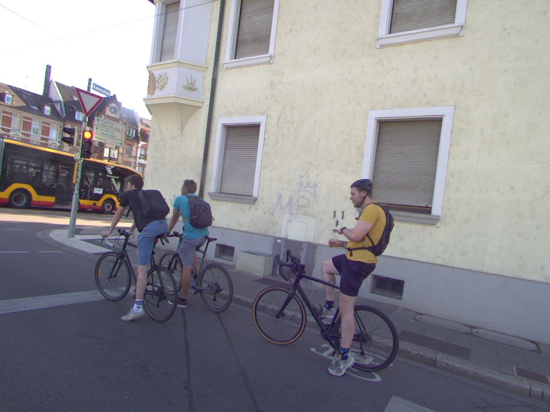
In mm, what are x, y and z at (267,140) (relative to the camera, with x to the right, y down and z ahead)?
(-175, -1478, 8065)

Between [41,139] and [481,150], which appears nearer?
[481,150]

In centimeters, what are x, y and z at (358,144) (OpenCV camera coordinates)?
(171, -121, 692)

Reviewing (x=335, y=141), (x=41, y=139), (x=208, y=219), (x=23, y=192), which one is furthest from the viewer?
(x=41, y=139)

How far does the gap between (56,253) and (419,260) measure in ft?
25.7

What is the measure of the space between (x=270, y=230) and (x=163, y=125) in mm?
4712

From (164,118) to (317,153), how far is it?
4998mm

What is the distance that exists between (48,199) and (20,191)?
4.74 feet

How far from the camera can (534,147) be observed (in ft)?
17.9

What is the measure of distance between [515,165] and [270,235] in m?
4.86

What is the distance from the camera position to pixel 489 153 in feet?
18.9

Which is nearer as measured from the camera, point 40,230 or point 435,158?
point 435,158

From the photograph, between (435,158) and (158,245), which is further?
(435,158)

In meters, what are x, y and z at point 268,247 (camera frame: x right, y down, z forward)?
(-0.15, 0.93, 7.81)

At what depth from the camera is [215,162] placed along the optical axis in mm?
8945

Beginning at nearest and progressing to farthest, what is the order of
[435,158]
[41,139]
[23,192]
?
[435,158] → [23,192] → [41,139]

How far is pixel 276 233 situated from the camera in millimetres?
7812

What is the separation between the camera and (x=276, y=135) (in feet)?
26.3

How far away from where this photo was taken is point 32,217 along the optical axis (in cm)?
1438

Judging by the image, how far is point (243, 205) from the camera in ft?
27.4

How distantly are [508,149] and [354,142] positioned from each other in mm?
2638

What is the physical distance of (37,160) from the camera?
57.3 ft

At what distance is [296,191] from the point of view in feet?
25.0
